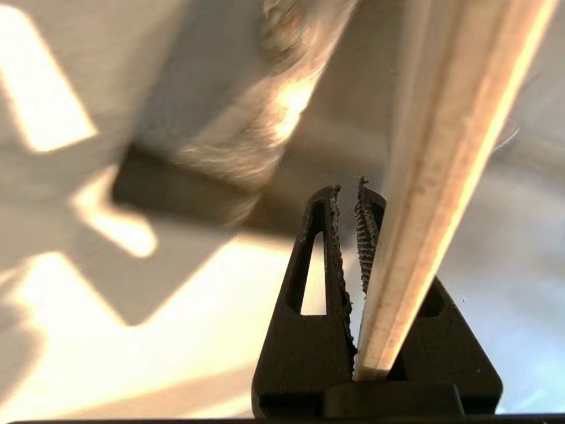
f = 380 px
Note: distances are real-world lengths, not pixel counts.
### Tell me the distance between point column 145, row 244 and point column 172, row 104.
9.7 cm

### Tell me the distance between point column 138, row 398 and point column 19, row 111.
25.2 cm

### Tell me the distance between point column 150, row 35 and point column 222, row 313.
25.2 cm

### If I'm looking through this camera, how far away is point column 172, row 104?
23.4 cm

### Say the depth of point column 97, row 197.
22.8 cm

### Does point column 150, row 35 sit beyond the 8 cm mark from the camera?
Yes

